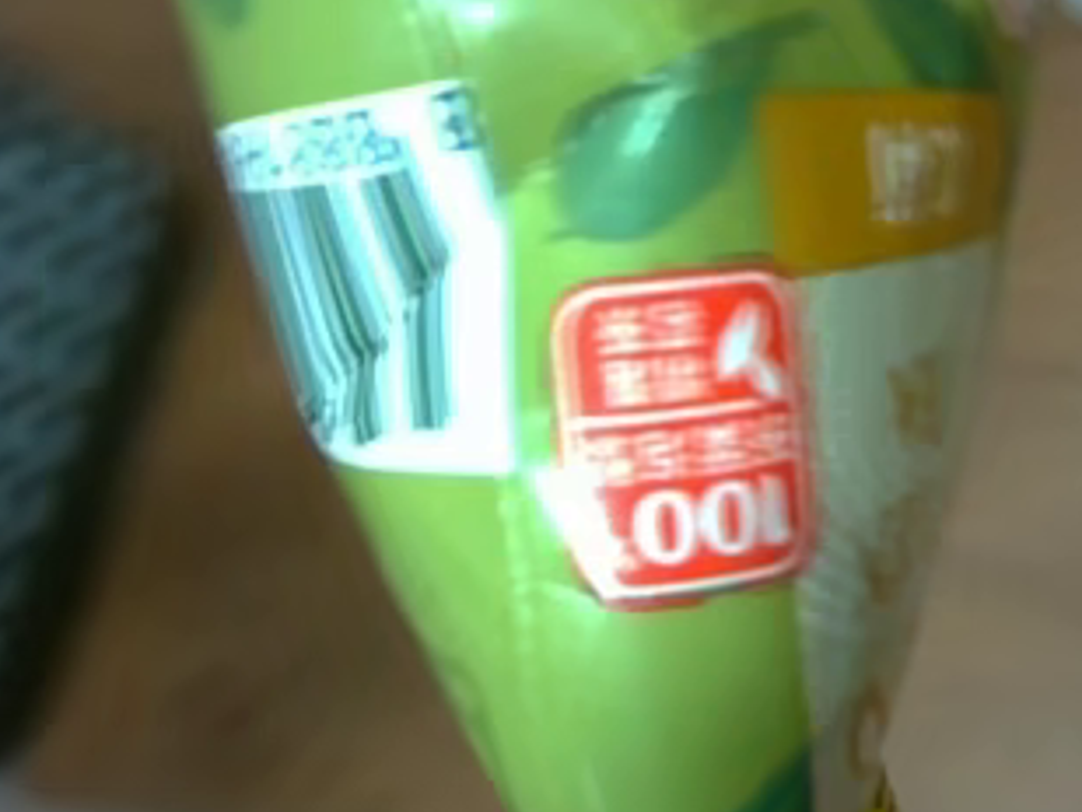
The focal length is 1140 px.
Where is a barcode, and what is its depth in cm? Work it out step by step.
Position in the image: (355, 176)
Endpoints: (341, 106), (432, 469)
Size in the image = √((432 - 341)² + (469 - 106)²) = 374 px
Actual size ≈ 2.0 cm
Depth = focal length · actual size / size in the image = 1140 · 2.0 / 374 = 6.1 cm
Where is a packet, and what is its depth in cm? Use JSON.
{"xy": [614, 61], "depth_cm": 5.7}
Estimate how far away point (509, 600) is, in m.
0.062
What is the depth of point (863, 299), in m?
0.063
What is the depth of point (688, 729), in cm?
6.3
